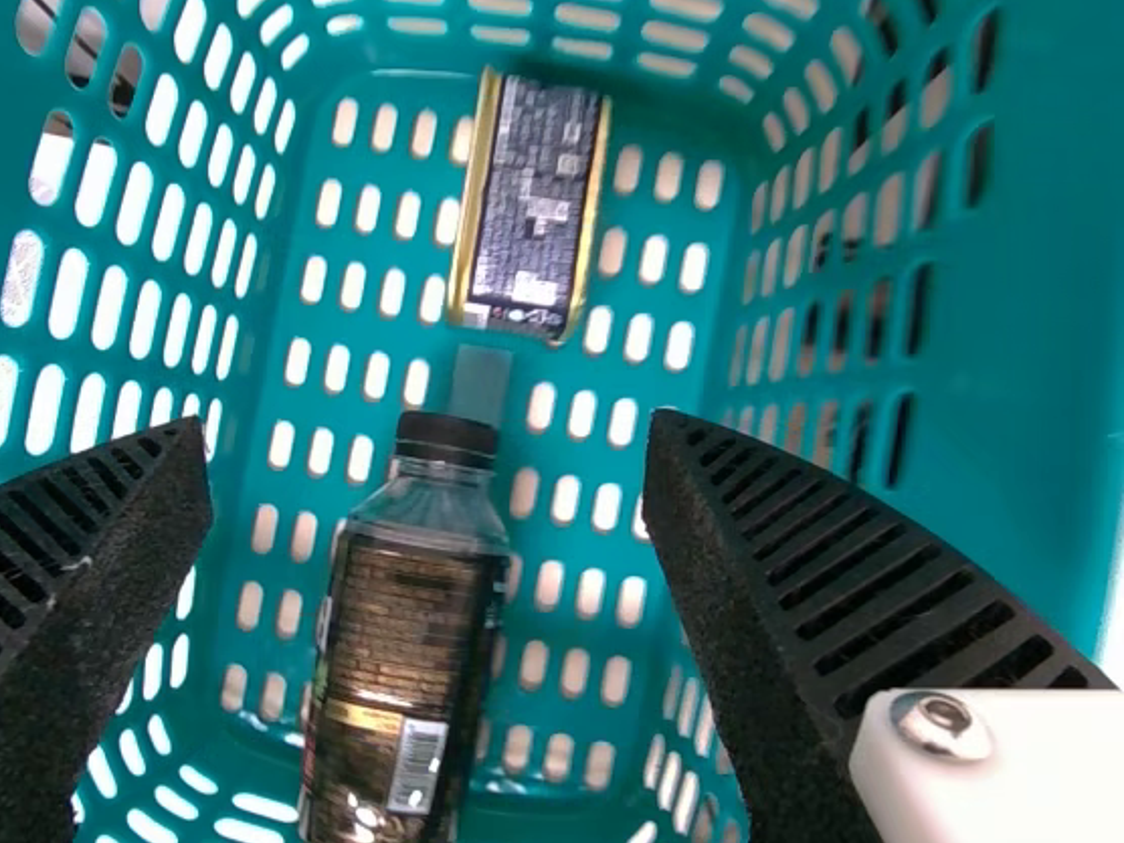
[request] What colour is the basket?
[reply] teal
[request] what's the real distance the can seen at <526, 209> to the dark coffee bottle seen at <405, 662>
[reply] ~17.2 centimeters
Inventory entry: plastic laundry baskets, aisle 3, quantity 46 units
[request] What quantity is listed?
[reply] 46 units
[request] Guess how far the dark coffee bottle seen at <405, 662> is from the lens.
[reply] ~27.7 centimeters
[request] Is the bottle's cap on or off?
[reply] on
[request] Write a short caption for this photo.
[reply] A gripper reaches into a plastic basket holding a bottle and a dark item with gold edges.
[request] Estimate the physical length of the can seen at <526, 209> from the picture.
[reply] ~9.4 centimeters
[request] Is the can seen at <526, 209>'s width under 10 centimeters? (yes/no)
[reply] yes
